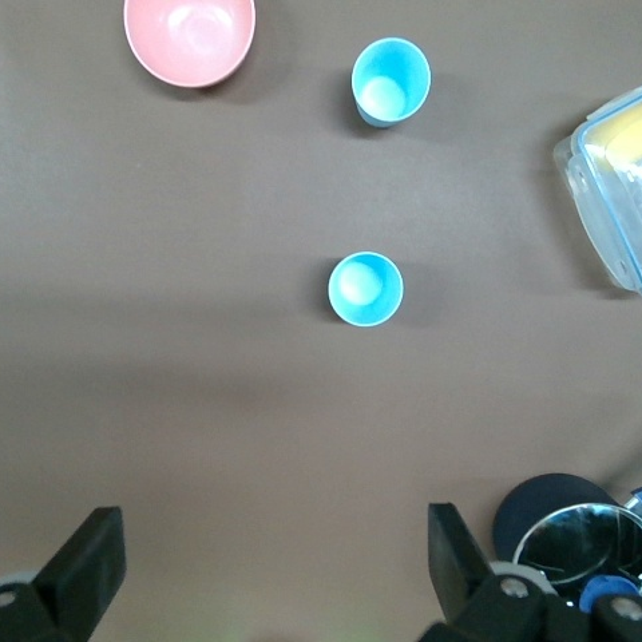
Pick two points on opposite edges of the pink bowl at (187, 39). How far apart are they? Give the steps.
Actual size ≈ 12.7 cm
Edges: (129, 44), (250, 44)
Apparent size = 250 - 129 = 121 px
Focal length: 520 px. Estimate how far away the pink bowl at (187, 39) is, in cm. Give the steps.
Distance from the camera = focal length · actual size / apparent size = 520 · 12.7 / 121 = 54.6 cm
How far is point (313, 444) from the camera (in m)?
0.651
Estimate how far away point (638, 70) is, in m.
0.561
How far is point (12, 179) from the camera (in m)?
0.602
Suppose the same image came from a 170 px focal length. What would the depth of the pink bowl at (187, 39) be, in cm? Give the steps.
Distance from the camera = focal length · actual size / apparent size = 170 · 12.7 / 121 = 17.8 cm
